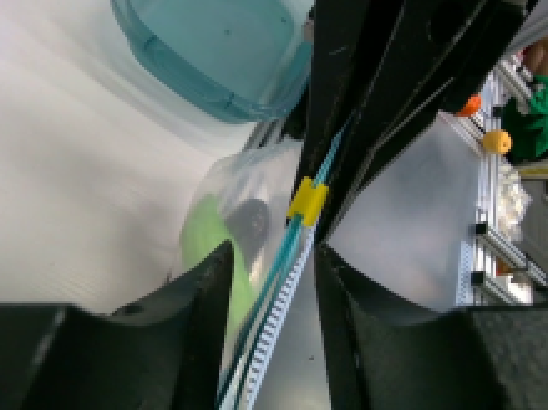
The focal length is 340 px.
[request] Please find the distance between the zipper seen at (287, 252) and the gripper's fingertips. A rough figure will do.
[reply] 29 millimetres
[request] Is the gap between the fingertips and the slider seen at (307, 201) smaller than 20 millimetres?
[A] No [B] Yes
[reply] [A] No
